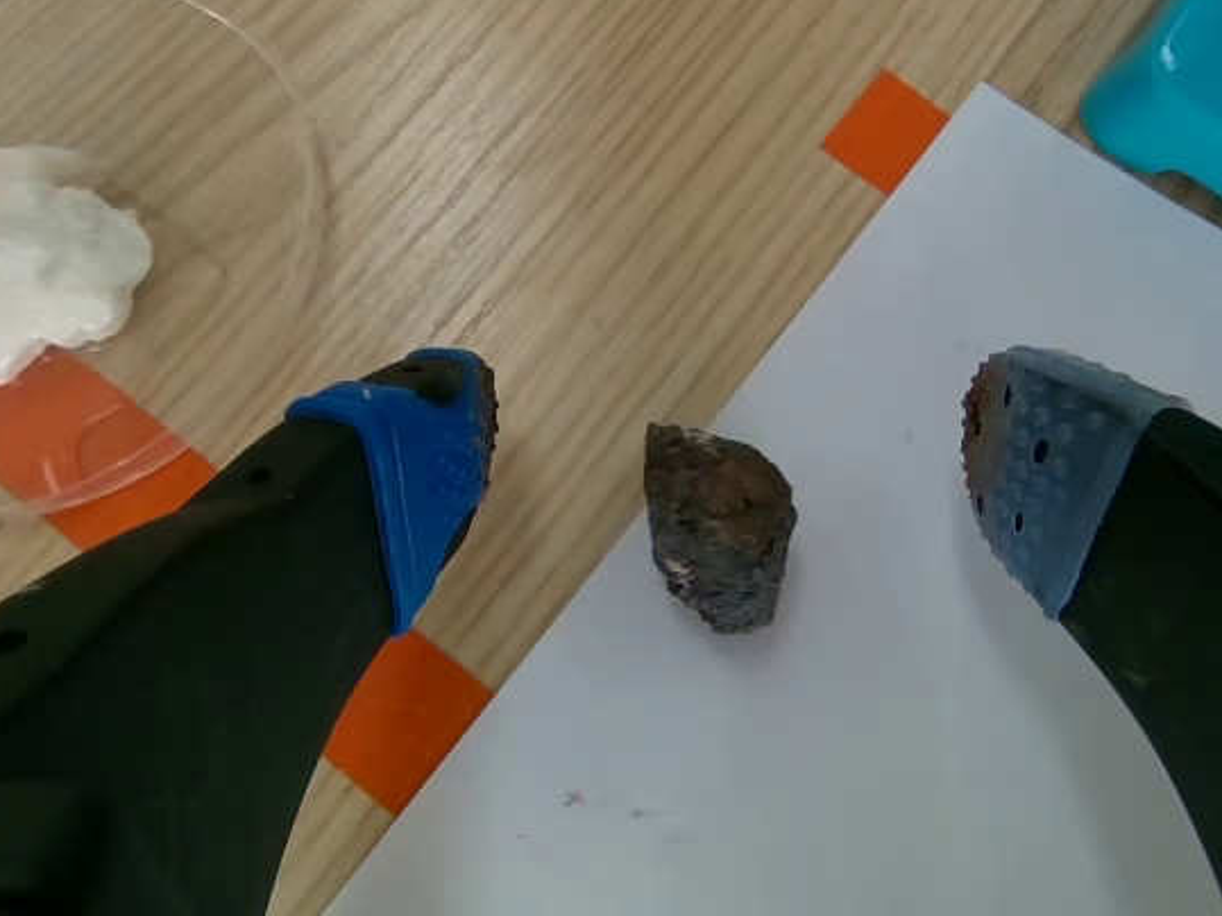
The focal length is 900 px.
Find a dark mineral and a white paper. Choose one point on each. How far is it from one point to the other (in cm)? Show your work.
Dark mineral: pixel (717, 529), depth ≈ 10.7 cm
White paper: pixel (939, 783), depth ≈ 12.0 cm
Difference in the image plane ≈ 4.8 cm
Depth difference = 12.0 - 10.7 = 1.3 cm
Straight-line distance = √(difference in the image plane² + depth difference²) = √(4.8² + 1.3²) = 5.0 cm
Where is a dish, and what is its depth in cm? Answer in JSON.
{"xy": [309, 168], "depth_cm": 14.1}
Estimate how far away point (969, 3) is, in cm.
15.3
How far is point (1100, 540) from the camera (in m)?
0.098
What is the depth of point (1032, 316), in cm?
13.8
